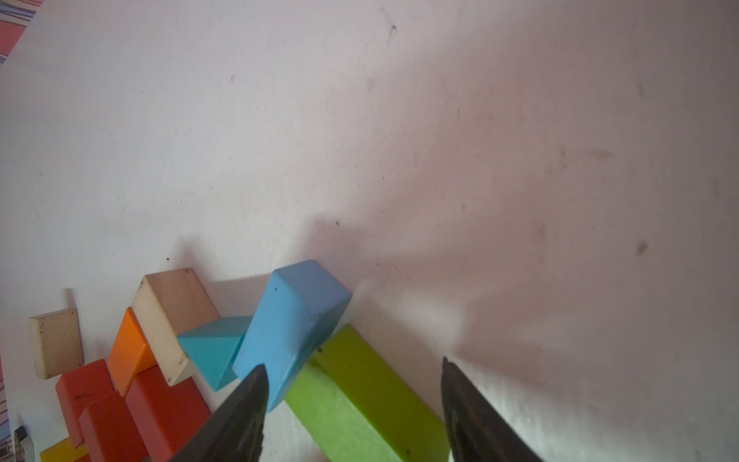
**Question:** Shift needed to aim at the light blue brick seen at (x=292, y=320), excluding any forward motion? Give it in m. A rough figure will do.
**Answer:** 0.03 m left, then 0.01 m up

